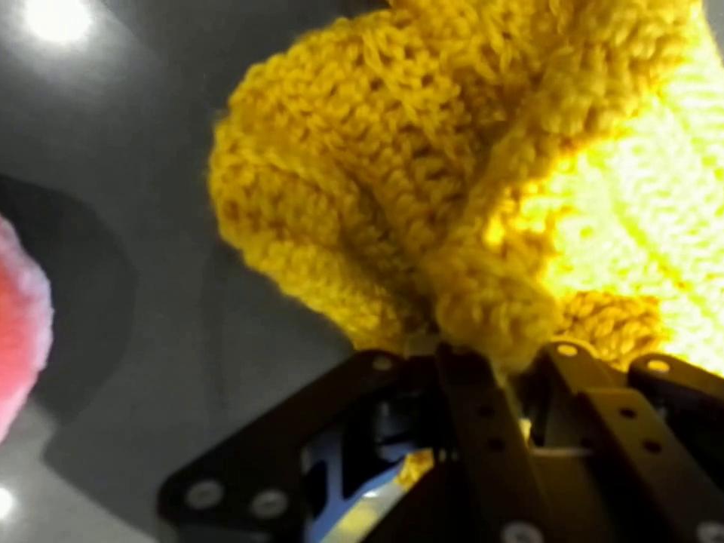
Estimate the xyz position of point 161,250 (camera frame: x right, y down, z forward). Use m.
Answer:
(-0.063, -0.007, 0.177)

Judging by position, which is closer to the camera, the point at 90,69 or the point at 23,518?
the point at 90,69

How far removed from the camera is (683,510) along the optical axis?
7.1 centimetres

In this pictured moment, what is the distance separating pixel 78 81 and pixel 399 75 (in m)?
0.09

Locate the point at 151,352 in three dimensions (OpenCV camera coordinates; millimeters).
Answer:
(-69, 27, 185)

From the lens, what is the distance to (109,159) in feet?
0.55

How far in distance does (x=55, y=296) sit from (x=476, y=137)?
0.14 meters

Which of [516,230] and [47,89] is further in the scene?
[47,89]

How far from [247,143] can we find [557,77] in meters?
0.08

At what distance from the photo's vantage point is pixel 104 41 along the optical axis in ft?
0.52

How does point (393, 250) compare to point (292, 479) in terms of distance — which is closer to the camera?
point (292, 479)

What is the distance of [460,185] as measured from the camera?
14.5 centimetres

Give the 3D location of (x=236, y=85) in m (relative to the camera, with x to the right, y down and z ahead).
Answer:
(-0.037, -0.055, 0.167)

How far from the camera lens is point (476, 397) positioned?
3.99 inches

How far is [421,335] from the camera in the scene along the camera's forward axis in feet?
0.49

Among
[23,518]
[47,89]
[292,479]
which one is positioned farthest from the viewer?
[23,518]

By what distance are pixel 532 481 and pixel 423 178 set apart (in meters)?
0.09

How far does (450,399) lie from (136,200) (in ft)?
0.39

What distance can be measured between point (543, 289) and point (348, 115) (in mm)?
66

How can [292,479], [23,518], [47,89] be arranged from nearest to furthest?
1. [292,479]
2. [47,89]
3. [23,518]

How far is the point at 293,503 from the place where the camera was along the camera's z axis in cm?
8.4

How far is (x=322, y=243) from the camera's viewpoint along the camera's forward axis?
0.15m

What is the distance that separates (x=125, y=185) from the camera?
170 mm
